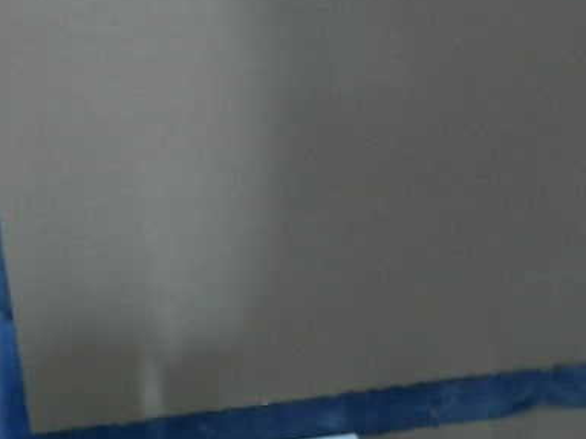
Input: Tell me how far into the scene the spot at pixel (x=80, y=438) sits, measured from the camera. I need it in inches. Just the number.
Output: 6.2
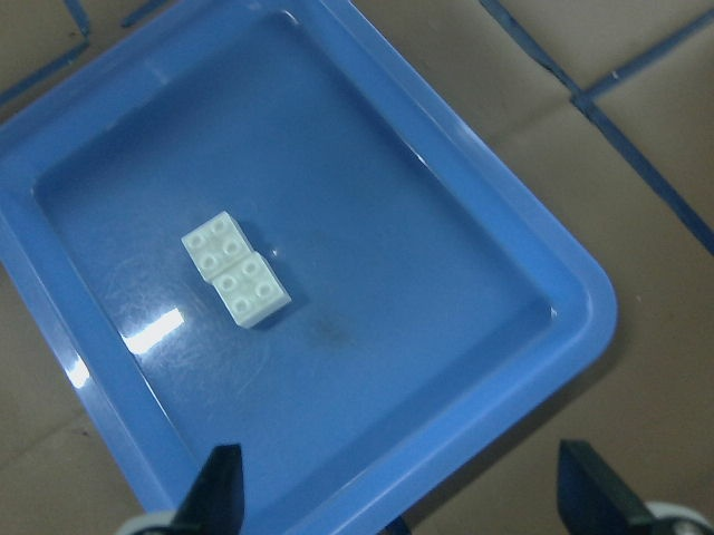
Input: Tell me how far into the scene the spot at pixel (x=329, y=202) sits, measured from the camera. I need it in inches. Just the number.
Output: 12.9
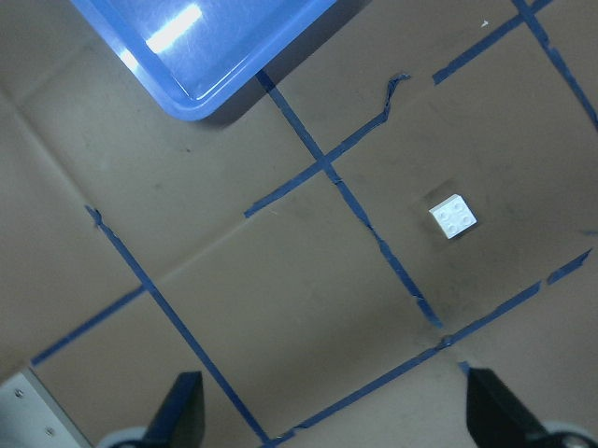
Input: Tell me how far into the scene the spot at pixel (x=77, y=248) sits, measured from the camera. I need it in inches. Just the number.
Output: 19.3
